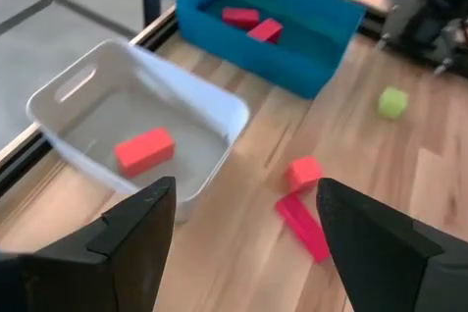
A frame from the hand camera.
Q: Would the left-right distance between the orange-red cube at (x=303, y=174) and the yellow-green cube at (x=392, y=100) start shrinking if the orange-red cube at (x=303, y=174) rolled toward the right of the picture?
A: yes
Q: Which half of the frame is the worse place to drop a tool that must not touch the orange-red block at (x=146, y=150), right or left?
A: left
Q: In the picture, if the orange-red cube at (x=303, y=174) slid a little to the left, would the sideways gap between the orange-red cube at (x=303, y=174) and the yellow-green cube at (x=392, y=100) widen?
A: yes
